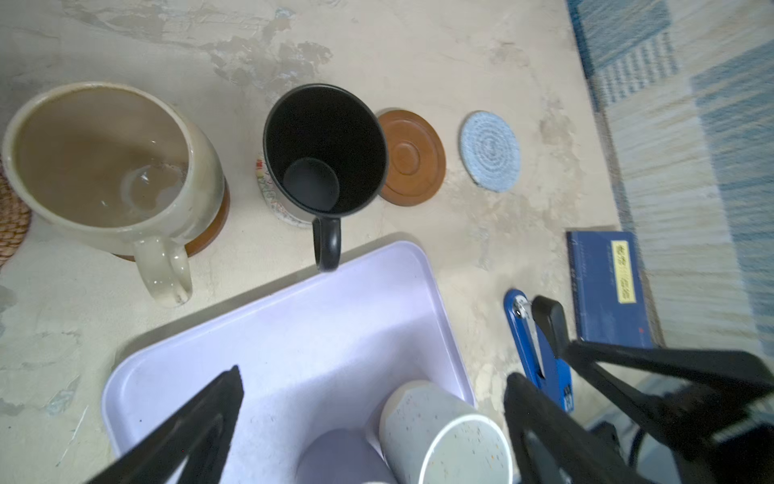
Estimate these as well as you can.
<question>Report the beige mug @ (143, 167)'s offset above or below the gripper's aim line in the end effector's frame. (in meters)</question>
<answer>The gripper should go 0.03 meters up.</answer>
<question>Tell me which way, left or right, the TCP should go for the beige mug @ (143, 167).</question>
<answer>From what I can see, left.</answer>
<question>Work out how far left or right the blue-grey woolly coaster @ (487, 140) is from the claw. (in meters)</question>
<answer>Around 0.16 meters to the right.</answer>
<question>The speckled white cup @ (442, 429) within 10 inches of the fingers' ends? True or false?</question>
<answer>True</answer>
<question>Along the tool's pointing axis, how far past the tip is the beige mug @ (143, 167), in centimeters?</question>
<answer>Approx. 16 centimeters.</answer>
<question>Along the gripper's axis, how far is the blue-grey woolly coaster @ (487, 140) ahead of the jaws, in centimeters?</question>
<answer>It's 33 centimeters.</answer>
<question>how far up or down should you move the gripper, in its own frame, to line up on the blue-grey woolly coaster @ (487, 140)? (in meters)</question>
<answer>Move 0.03 meters up.</answer>
